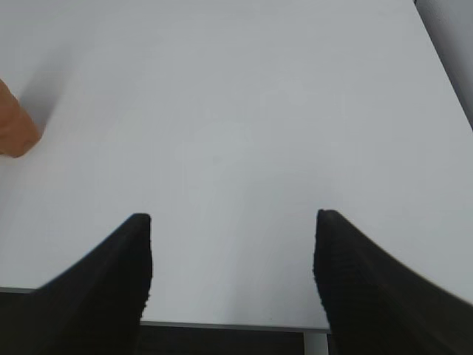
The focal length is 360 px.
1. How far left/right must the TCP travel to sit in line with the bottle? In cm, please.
25.0 centimeters left
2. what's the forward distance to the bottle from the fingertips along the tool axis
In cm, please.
31.9 centimeters
